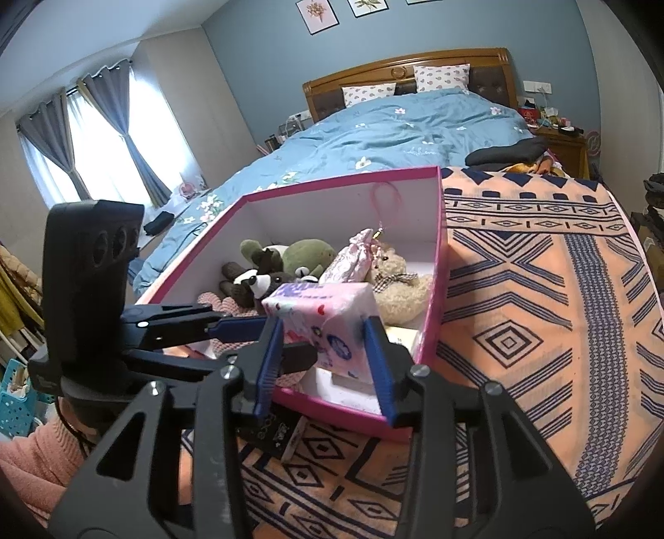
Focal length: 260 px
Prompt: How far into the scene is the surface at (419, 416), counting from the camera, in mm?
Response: 60 mm

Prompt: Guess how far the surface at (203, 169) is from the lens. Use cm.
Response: 231.9 cm

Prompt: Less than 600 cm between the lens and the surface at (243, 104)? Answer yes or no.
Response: yes

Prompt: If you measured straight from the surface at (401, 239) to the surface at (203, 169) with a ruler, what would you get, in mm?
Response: 2562 mm

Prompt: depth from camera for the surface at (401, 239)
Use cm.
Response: 32.1 cm

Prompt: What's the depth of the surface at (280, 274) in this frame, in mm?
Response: 275 mm

